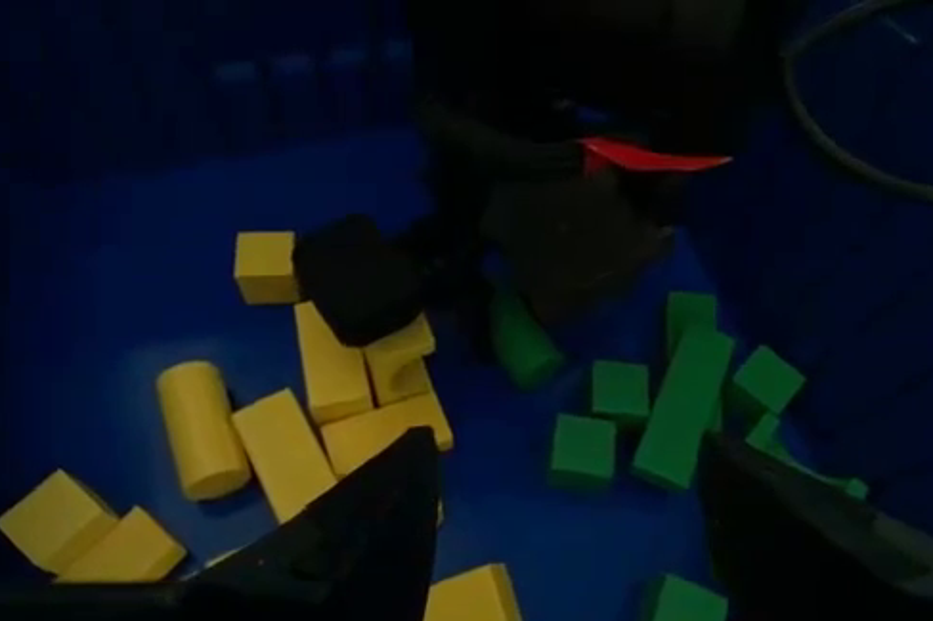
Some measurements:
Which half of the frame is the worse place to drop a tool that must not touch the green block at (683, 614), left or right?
right

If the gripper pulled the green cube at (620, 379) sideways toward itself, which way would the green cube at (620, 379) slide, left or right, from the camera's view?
left

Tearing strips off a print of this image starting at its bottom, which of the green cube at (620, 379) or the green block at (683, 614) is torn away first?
the green block

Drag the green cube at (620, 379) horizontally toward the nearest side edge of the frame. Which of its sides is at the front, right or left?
right

